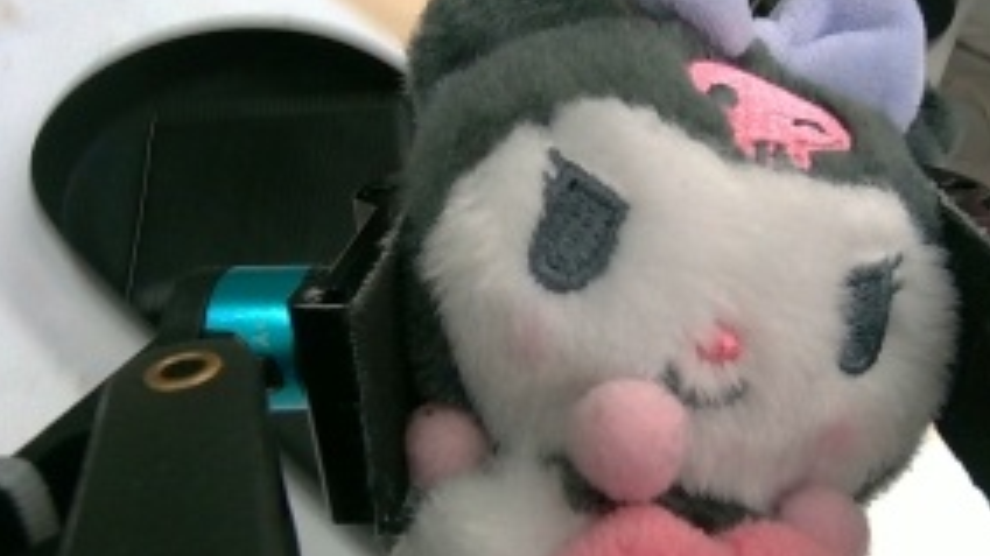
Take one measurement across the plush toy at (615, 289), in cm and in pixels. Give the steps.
Real size ≈ 6.6 cm
Endpoints: (392, 262), (951, 331)
Size in pixels = √((951 − 392)² + (331 − 262)²) = 563 px
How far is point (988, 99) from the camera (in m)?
1.64
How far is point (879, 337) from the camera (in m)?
0.08
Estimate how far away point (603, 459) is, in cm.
6.8
